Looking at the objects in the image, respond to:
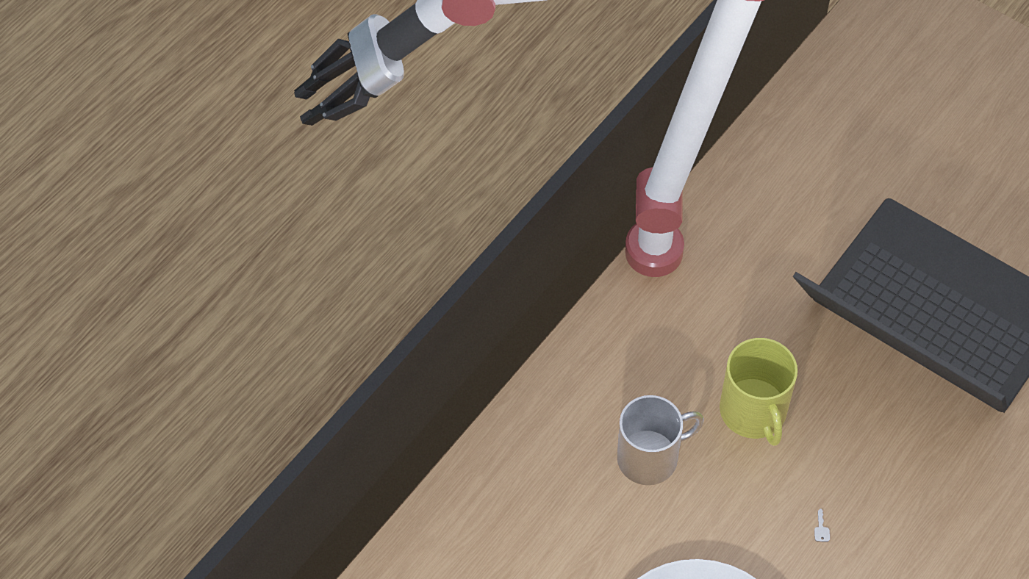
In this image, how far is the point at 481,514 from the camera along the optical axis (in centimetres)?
229.6

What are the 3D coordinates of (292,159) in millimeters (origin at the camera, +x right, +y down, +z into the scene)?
(-470, -274, 3671)

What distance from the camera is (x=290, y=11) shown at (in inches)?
152.71

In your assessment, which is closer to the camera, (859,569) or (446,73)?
(859,569)

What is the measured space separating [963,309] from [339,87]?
0.926 m

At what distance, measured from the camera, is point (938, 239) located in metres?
2.490

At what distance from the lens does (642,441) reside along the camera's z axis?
234.2 cm

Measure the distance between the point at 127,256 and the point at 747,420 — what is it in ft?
5.517

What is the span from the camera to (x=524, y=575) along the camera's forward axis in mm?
2251

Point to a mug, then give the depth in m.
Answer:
[759, 378], 2.384 m

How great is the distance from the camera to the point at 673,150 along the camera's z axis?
88.38 inches

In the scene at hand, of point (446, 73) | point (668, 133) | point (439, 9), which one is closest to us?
point (439, 9)

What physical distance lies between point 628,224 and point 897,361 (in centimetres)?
51.7

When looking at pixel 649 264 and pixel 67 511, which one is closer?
pixel 649 264

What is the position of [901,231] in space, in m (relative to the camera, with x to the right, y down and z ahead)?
(0.556, -0.083, 2.498)

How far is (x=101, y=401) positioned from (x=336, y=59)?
139.6 cm

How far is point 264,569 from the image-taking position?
224.3cm

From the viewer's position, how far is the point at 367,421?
7.409ft
